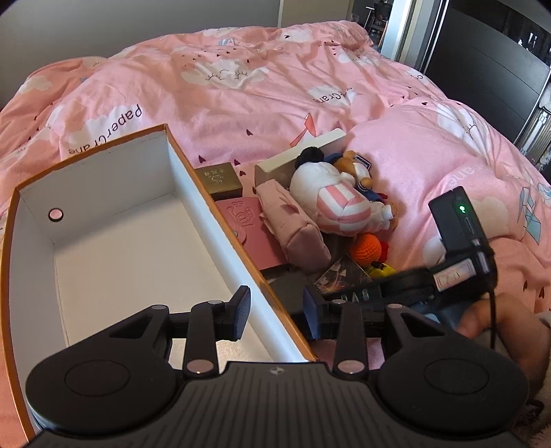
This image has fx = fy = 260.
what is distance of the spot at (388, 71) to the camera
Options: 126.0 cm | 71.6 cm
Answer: 71.6 cm
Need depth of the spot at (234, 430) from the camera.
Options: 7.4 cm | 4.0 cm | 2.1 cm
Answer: 4.0 cm
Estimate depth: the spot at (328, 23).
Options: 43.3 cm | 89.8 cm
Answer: 89.8 cm
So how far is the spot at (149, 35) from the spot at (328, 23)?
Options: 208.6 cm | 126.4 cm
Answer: 126.4 cm
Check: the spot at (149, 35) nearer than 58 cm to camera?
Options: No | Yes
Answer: No
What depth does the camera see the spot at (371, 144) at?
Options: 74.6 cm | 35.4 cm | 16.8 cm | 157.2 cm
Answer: 35.4 cm
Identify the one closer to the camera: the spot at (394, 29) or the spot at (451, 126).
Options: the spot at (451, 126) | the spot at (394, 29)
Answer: the spot at (451, 126)
